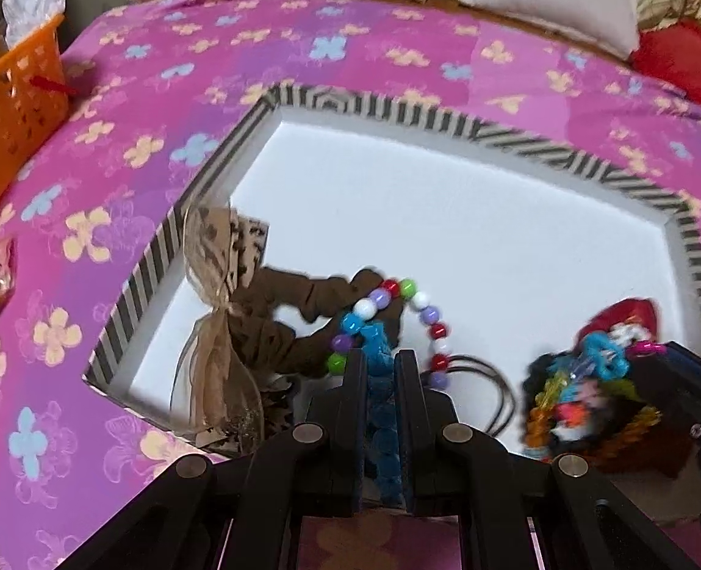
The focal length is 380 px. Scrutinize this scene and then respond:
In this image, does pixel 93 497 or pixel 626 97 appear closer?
pixel 93 497

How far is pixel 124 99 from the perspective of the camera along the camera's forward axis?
307 millimetres

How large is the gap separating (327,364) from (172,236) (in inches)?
4.13

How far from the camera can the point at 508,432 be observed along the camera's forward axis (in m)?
0.158

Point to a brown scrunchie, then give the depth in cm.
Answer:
(296, 313), 18.1 cm

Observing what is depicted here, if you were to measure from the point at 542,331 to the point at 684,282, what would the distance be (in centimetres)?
13.5

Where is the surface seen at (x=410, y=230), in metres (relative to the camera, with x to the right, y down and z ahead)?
(0.035, -0.032, 0.216)

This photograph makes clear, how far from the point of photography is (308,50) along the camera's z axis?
0.347 metres

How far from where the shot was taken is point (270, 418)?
15.0 cm

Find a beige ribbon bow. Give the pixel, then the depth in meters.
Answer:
[217, 362], 0.130 meters

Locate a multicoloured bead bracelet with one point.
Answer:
[418,301]

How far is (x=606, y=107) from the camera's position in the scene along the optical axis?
0.296 meters

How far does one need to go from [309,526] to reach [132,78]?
17.72 inches

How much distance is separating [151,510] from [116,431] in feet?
0.434

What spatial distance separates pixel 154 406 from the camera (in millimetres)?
162

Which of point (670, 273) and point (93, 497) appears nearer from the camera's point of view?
point (93, 497)

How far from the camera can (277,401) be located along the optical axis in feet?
0.506

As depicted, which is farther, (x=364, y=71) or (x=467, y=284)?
(x=364, y=71)

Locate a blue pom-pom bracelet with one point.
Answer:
(379, 411)

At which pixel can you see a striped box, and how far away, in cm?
(504,130), 21.9 cm

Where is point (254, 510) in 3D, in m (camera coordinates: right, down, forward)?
(-0.018, 0.041, 0.059)

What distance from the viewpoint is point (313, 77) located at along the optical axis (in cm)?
31.5
